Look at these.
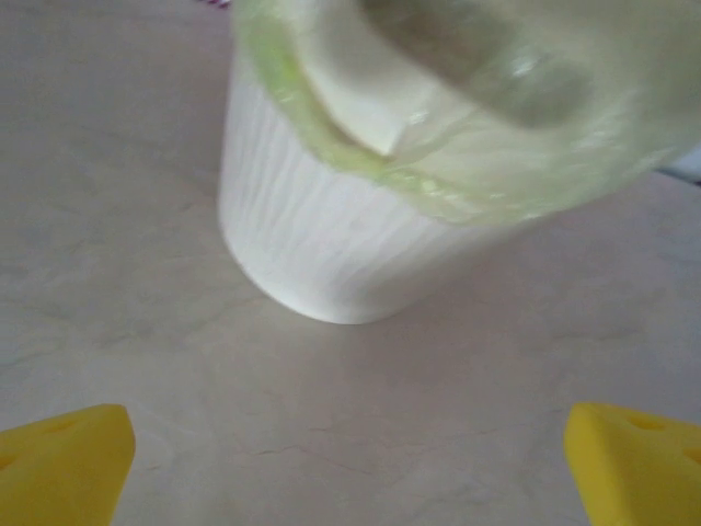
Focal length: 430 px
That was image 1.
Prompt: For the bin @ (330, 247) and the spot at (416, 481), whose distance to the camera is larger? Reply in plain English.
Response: Of the bin @ (330, 247) and the spot at (416, 481), the camera is farther from the spot at (416, 481).

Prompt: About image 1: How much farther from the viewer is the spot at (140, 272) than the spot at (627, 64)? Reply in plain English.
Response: Relative to the camera, the spot at (140, 272) is deeper than the spot at (627, 64) by 200 mm.

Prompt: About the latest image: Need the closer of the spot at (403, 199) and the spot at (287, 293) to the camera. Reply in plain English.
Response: Of the spot at (403, 199) and the spot at (287, 293), the one in front from the camera's view is the spot at (403, 199).

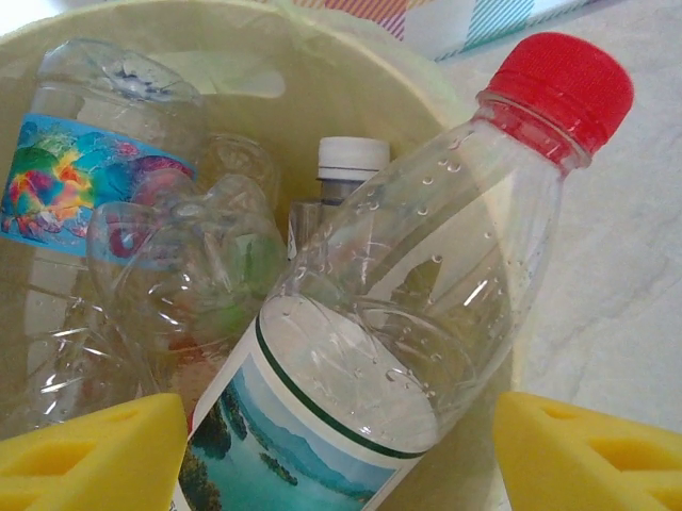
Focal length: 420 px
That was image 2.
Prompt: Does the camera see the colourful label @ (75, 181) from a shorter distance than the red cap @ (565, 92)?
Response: No

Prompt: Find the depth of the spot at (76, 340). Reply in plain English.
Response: The distance from the camera to the spot at (76, 340) comes out to 158 mm.

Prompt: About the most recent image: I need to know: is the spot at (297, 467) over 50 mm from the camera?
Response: Yes

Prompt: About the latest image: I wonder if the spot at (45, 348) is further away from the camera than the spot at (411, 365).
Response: Yes

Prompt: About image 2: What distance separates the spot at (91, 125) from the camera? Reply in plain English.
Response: From the look of it, the spot at (91, 125) is 155 mm from the camera.

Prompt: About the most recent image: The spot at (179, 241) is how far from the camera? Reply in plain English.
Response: The scene depth at the spot at (179, 241) is 166 mm.

